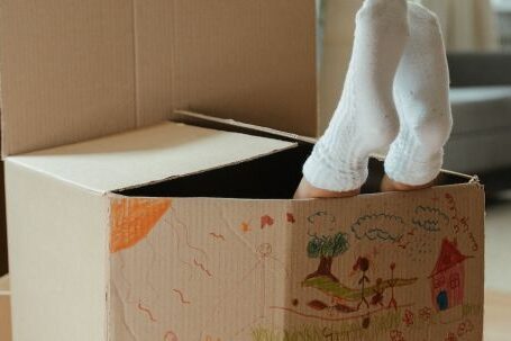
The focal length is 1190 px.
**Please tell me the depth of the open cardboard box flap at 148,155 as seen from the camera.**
151 cm

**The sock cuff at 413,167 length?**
6 cm

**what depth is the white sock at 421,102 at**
133 cm

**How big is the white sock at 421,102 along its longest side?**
20 cm

